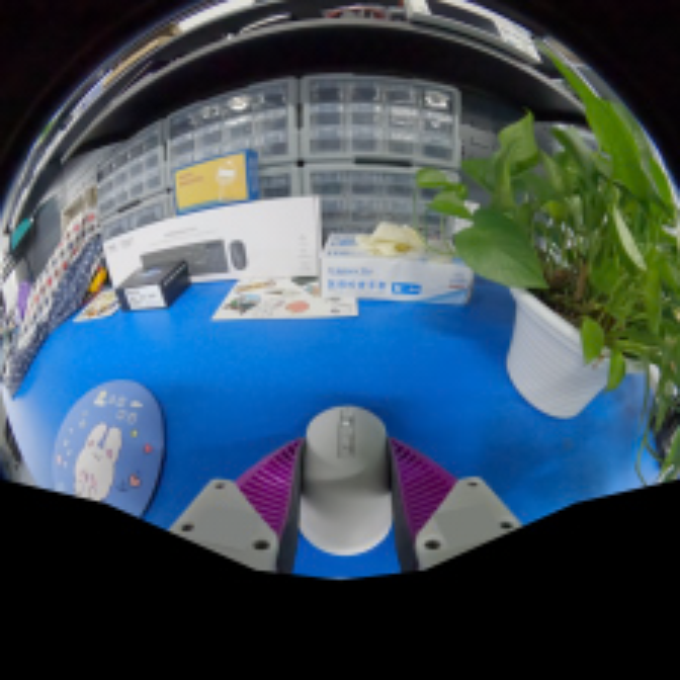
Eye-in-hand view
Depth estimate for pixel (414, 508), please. Approximately 0.084 m.
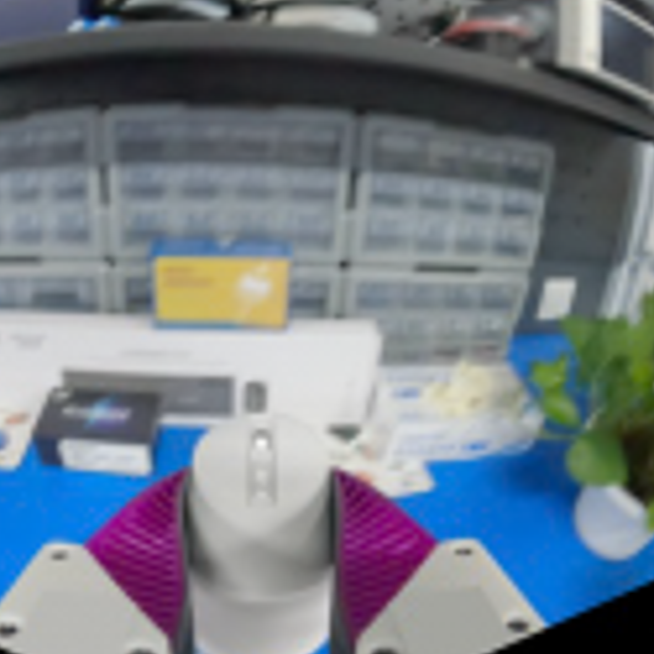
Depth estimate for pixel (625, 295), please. Approximately 0.864 m.
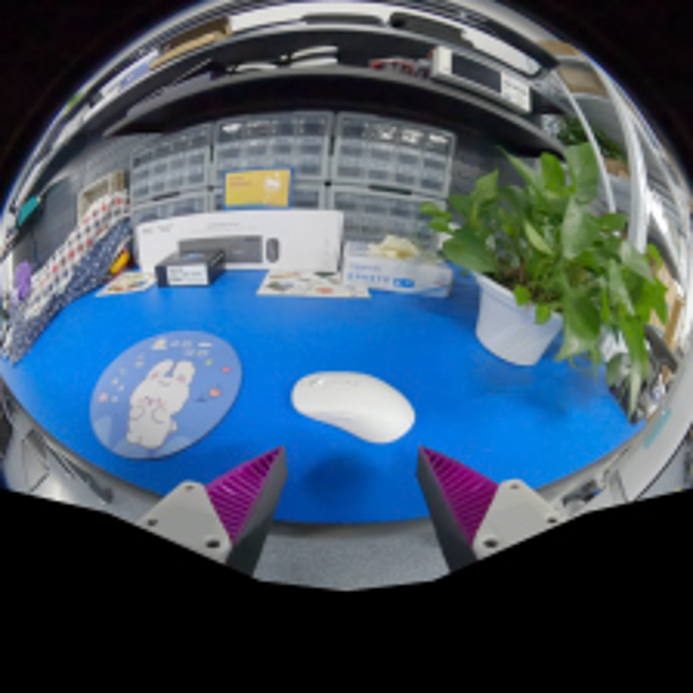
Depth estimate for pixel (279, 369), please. Approximately 0.308 m.
